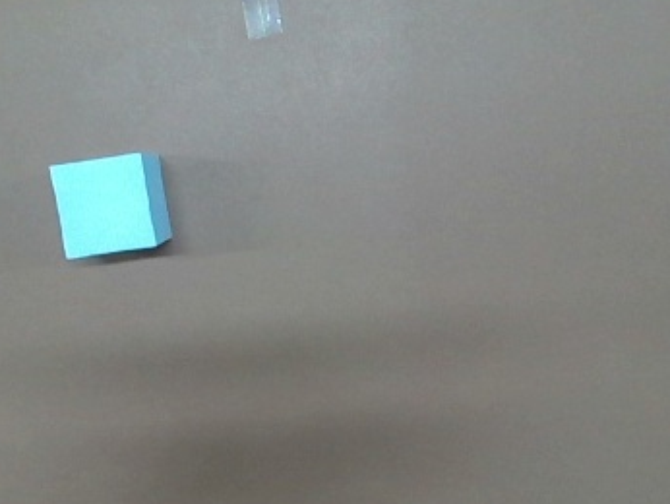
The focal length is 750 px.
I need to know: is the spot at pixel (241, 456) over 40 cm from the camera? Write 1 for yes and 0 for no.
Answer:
1
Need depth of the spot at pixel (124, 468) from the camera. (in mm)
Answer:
547 mm
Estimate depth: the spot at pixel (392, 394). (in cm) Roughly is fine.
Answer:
55 cm
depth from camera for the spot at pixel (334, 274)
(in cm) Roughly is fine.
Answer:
54 cm
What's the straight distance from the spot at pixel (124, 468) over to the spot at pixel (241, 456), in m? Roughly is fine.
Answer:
0.09 m
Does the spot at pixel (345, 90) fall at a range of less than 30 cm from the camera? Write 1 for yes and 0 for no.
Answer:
0
